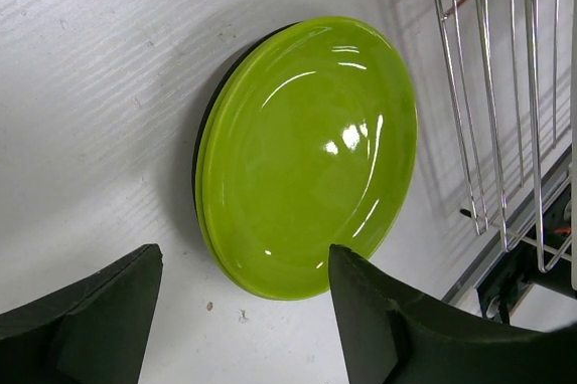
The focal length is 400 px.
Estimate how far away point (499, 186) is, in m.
0.305
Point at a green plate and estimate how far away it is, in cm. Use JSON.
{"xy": [307, 153], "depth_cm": 22.2}
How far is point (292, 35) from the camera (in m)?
0.171
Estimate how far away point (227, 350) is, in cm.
24.7
